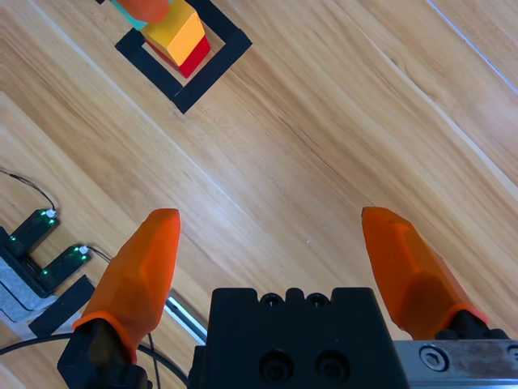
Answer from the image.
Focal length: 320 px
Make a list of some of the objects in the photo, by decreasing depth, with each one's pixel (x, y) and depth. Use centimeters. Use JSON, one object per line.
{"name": "black electronic device", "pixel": [72, 258], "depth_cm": 33.4}
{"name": "black electronic device", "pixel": [31, 232], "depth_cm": 33.3}
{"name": "red block", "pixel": [202, 49], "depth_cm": 30.4}
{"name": "yellow block", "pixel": [176, 36], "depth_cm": 25.0}

